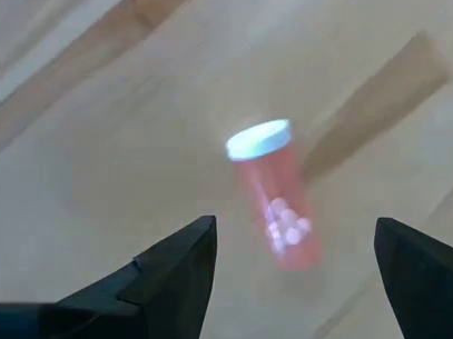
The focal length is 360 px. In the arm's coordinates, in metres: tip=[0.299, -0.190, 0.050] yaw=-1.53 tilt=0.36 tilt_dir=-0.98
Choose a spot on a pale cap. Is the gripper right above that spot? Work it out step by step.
Pale cap: pixel (258, 140)
Where the gripper would land: (250, 190)
Gap right in the image ≈ 0.004 m
Gap up in the image ≈ 0.024 m
Image right, in the arm's axes = (cos(yaw), sin(yaw)) = (cos(-1.53), sin(-1.53)) = (0.041, -0.999)
Image up, in the arm's axes = (-sin(yaw), cos(yaw)) = (0.999, 0.041)
Move = gap right · image right + gap up · image up = 0.004 · (0.041, -0.999) + 0.024 · (0.999, 0.041) = (0.024, -0.003) m
Target = tip + move = (0.299, -0.190) + (0.024, -0.003) = (0.323, -0.193) m
Distance to move = √(0.024² + (-0.003)²) = 0.024 m
Lined up (within 0.02 m)? 0.024 ≥ 0.02, so no
